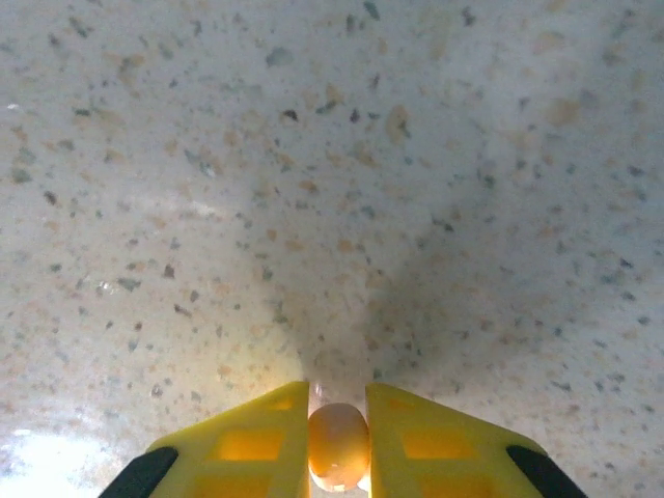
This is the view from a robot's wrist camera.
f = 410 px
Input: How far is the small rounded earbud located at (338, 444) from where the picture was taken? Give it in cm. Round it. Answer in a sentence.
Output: The distance from the camera to the small rounded earbud located at (338, 444) is 8 cm.
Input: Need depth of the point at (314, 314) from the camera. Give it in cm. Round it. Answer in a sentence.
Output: The camera is separated from the point at (314, 314) by 8 cm.
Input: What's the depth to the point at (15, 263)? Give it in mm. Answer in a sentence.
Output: The estimated depth of the point at (15, 263) from the camera is 81 mm.
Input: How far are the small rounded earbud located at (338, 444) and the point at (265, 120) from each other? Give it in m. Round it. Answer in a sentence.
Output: A string stretched from the small rounded earbud located at (338, 444) to the point at (265, 120) would measure 0.06 m.
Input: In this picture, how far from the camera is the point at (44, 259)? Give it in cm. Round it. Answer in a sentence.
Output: The estimated depth of the point at (44, 259) from the camera is 8 cm.
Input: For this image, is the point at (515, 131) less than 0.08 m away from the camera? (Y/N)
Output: Y.
